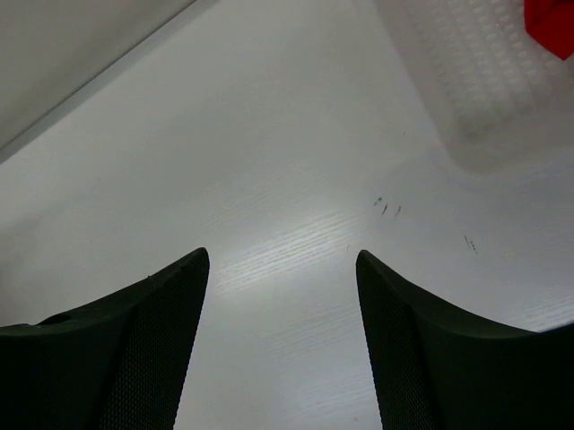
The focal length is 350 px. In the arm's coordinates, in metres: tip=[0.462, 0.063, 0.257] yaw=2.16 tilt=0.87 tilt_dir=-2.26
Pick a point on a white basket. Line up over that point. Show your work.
White basket: pixel (475, 81)
Going straight down, the gripper lands at: (363, 221)
Gap right in the image: about 0.105 m
Gap up in the image: about 0.135 m
Image right, in the arm's axes = (cos(yaw), sin(yaw)) = (cos(2.16), sin(2.16)) = (-0.556, 0.831)
Image up, in the arm's axes = (-sin(yaw), cos(yaw)) = (-0.831, -0.556)
Move = gap right * image right + gap up * image up = 0.105 * (-0.556, 0.831) + 0.135 * (-0.831, -0.556) = (-0.171, 0.012) m
Goal = tip + move = (0.462, 0.063) + (-0.171, 0.012) = (0.291, 0.075) m
Distance to move = sqrt((-0.171)^2 + 0.012^2) = 0.171 m
Lined up before the move (within 0.02 m)? 0.171 >= 0.02, so no
